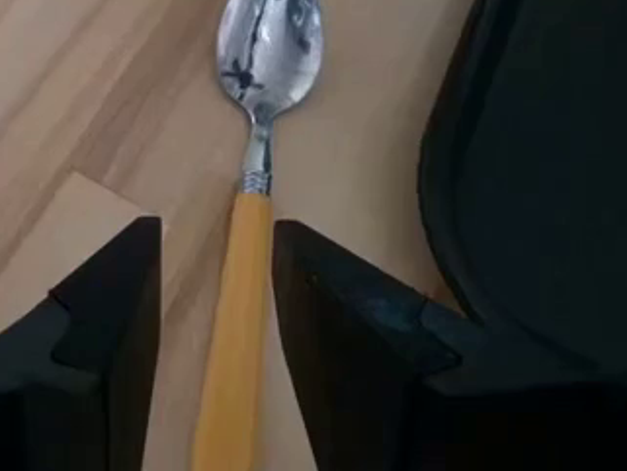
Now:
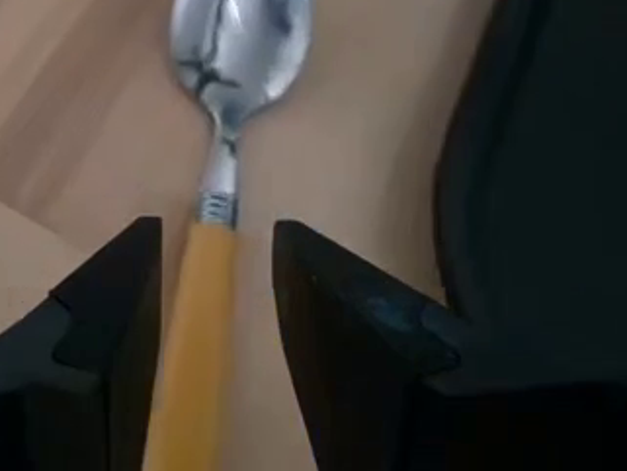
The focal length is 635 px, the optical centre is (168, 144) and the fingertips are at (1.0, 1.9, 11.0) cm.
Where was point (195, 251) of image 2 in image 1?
[239, 217]
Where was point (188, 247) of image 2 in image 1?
[234, 213]
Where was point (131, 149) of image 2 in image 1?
[189, 140]
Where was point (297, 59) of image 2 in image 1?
[314, 71]
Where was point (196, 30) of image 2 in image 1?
[236, 50]
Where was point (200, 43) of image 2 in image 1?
[239, 60]
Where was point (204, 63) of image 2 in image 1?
[243, 74]
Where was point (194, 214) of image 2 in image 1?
[238, 186]
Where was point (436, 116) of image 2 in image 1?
[421, 114]
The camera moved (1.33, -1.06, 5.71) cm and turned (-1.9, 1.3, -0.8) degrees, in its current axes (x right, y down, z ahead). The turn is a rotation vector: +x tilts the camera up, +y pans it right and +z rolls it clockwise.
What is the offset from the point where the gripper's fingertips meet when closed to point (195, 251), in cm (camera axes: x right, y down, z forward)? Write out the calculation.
In image 1: (239, 217)
Lens distortion: small
Without the rotation = (239, 217) rotated by (1.9, -1.3, 0.8) degrees = (223, 196)
Shift in y = 196 - 251 = -55 px
Pixels from centre = 196 - 144 = 52 px
Depth = (focal length * move down - pixels from centre * move ahead) / shift = (635 * (-1.06) - 52 * 5.71) / (-55) = (-673.1 - 296.92) / (-55) = -970.02 / (-55) = 17.6 cm
Right of the camera = (x - centre x) * depth / focal length = (195 - 168) * 17.6 / 635 = 0.7 cm
Down from the camera = (y - centre y) * depth / focal length = (251 - 144) * 17.6 / 635 = 3.0 cm
From the fingertips = (right, down, depth) - fingertips = (0.7, 3.0, 17.6) - (1.0, 1.9, 11.0) = (-0.3, 1.1, 6.6) cm
Would the fingertips close on that exact spot? no
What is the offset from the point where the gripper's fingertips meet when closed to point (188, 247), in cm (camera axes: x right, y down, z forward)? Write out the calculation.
In image 1: (234, 213)
Lens distortion: small
Without the rotation = (234, 213) rotated by (1.9, -1.3, 0.8) degrees = (218, 192)
Shift in y = 192 - 247 = -55 px
Pixels from centre = 192 - 144 = 48 px
Depth = (focal length * move down - pixels from centre * move ahead) / shift = (635 * (-1.06) - 48 * 5.71) / (-55) = (-673.1 - 274.08) / (-55) = -947.18 / (-55) = 17.2 cm
Right of the camera = (x - centre x) * depth / focal length = (188 - 168) * 17.2 / 635 = 0.5 cm
Down from the camera = (y - centre y) * depth / focal length = (247 - 144) * 17.2 / 635 = 2.8 cm
From the fingertips = (right, down, depth) - fingertips = (0.5, 2.8, 17.2) - (1.0, 1.9, 11.0) = (-0.5, 0.9, 6.2) cm
Would the fingertips close on that exact spot? no
